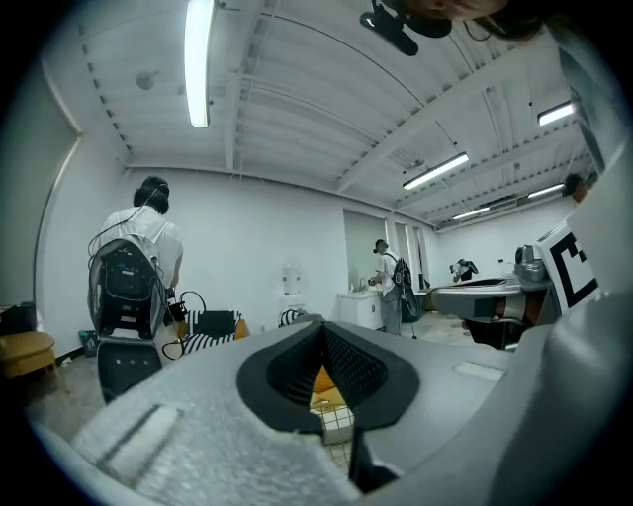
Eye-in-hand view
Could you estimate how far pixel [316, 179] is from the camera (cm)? about 283.6 centimeters
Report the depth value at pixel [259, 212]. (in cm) about 241.7 centimeters
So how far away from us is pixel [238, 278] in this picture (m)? about 2.091 meters
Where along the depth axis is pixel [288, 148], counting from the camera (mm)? about 2064 millimeters
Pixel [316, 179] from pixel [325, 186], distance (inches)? about 9.6 inches
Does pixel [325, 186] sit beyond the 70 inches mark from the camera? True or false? true
